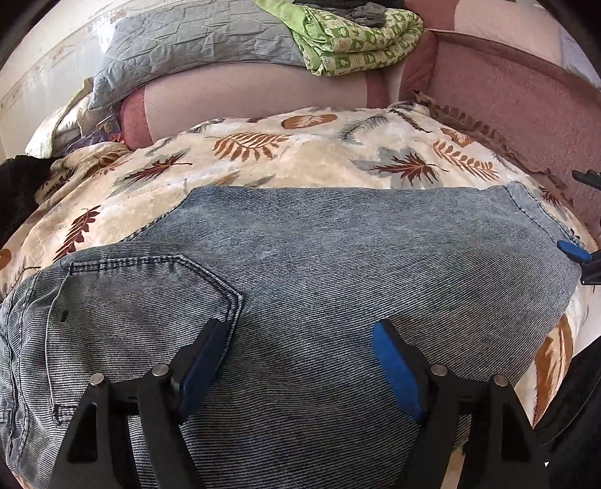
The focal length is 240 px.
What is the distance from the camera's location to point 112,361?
0.08 metres

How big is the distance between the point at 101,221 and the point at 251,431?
29.5 centimetres

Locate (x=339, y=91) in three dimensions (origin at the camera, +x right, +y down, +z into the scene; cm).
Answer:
(11.1, -44.0, 57.2)

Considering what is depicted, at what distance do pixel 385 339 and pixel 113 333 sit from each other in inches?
5.59

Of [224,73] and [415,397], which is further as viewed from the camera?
[224,73]

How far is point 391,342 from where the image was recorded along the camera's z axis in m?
0.09

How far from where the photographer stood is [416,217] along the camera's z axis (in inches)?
7.37

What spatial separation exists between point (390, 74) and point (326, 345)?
0.84 m

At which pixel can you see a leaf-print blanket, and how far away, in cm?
(260, 157), 30.6 cm

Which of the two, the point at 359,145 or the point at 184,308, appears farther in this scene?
the point at 359,145

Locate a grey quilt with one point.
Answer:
[191, 37]

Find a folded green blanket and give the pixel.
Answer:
[357,34]

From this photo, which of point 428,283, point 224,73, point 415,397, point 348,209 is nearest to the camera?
point 415,397

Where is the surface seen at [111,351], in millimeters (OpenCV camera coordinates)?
(-100, 54, 86)

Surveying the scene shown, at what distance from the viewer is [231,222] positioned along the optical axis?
180 millimetres

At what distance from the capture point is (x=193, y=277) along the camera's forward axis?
13.8cm

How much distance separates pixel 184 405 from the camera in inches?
2.23

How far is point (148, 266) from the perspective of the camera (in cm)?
13.9

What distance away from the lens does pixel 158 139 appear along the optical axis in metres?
0.49

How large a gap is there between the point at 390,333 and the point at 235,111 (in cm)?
61.5
